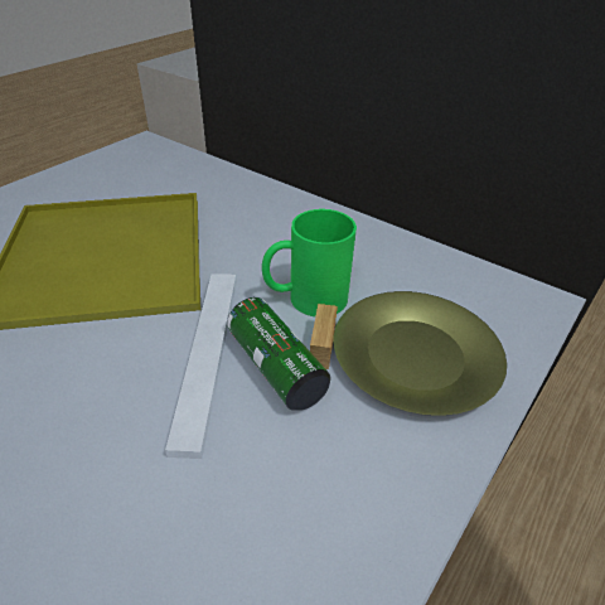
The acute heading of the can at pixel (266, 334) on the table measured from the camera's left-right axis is 57°.
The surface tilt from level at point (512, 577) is 0°.
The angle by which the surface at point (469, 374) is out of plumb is 68°.
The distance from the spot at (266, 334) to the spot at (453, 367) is 21 cm.
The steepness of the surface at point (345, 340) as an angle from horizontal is 16°.
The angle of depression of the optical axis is 41°.
